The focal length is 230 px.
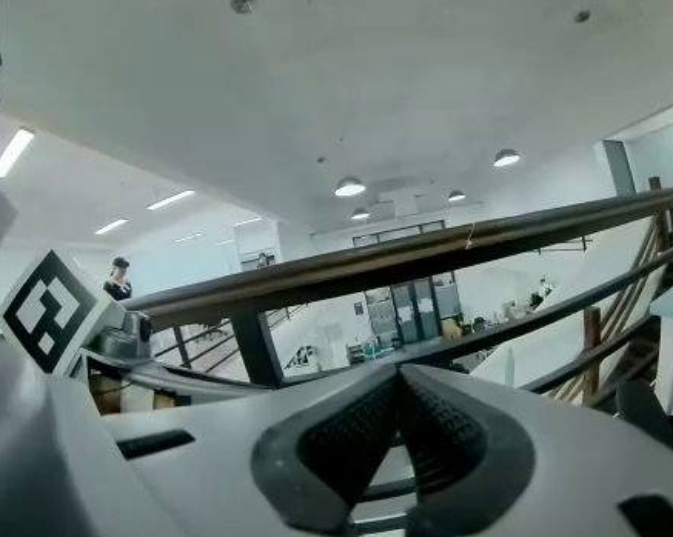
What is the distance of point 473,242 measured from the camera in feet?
1.219

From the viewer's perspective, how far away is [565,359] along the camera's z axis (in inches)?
66.77

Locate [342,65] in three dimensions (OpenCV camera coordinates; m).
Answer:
(-0.066, -2.412, 2.246)

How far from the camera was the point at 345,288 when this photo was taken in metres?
0.419

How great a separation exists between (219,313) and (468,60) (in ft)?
12.292

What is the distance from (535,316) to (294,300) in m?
0.499

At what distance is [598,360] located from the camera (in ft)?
1.140

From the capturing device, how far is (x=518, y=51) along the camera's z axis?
64.88 inches

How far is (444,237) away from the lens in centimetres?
38.2

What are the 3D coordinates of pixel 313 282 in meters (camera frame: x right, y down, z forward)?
(-0.041, 0.024, 0.417)

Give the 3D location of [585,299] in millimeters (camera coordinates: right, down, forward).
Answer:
(575, 88, 347)

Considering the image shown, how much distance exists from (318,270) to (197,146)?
8.839 feet

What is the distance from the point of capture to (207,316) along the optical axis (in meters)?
0.463

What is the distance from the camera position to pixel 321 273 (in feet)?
1.360

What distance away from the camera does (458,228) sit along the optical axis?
38.2 cm
